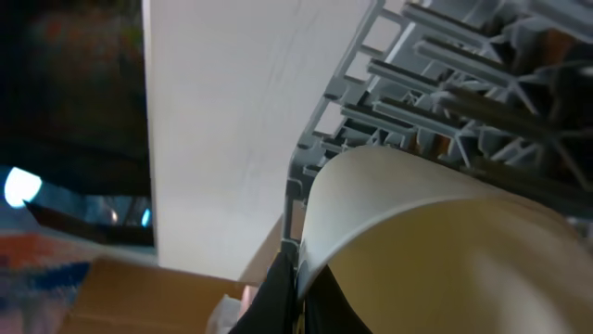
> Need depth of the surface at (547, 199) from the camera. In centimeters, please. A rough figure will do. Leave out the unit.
14
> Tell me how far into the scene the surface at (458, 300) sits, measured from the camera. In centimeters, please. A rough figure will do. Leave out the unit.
12
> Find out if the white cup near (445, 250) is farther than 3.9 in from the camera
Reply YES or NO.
YES
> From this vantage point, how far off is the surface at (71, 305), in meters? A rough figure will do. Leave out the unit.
1.12
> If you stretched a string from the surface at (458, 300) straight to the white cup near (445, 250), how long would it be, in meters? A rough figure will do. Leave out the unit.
0.02
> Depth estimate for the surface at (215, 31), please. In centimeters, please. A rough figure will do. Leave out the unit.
46
